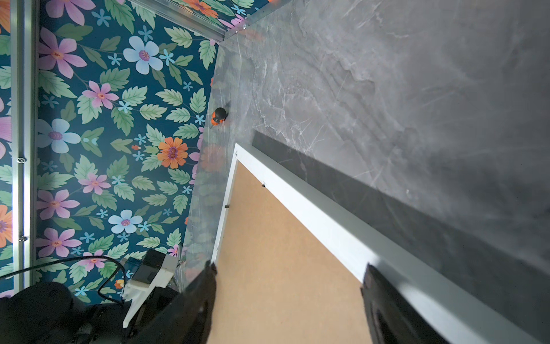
Question: find the forward offset of the brown backing board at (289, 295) from the fingertips along the gripper's axis
No need to be exact.
Answer: About 4 centimeters.

Question: State the up/down offset of the brown backing board from the gripper's pointing line in the gripper's own frame. No need to be exact.
Answer: Down 8 centimeters.

